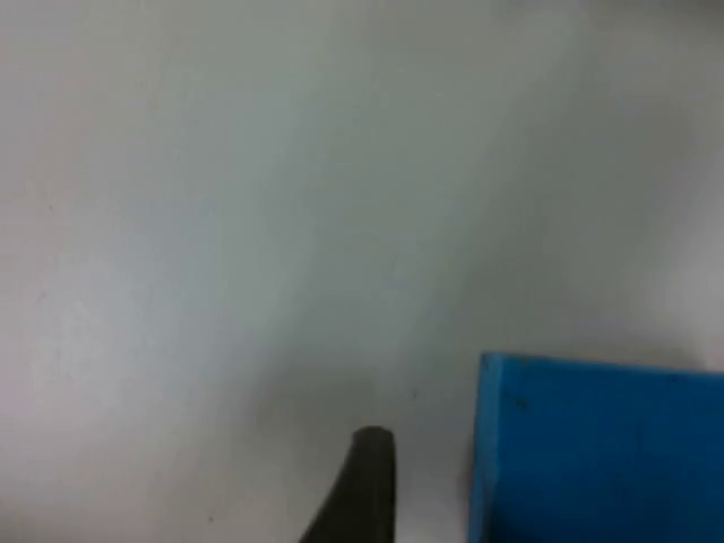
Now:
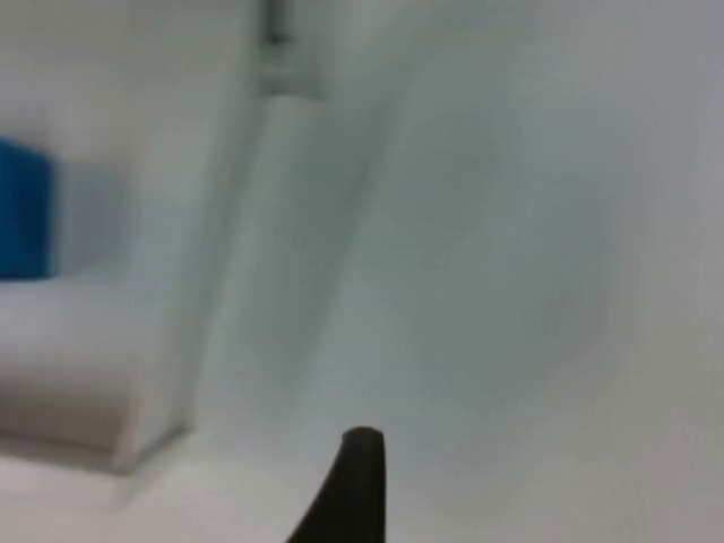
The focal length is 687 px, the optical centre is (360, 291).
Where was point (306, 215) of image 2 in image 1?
out of view
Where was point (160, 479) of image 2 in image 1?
out of view
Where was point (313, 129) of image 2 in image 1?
out of view
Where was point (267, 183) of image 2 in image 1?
out of view
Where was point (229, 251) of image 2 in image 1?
out of view
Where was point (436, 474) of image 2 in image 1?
out of view
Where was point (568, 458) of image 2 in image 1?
out of view
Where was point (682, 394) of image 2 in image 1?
out of view
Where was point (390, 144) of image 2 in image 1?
out of view
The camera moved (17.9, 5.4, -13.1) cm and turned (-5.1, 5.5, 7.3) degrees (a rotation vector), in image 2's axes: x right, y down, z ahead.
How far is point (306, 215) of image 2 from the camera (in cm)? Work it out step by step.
In image 1: out of view, so can't triangulate
Estimated depth ≈ 30.4 cm
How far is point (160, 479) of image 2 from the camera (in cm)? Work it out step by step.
In image 1: out of view, so can't triangulate
Estimated depth ≈ 29.2 cm
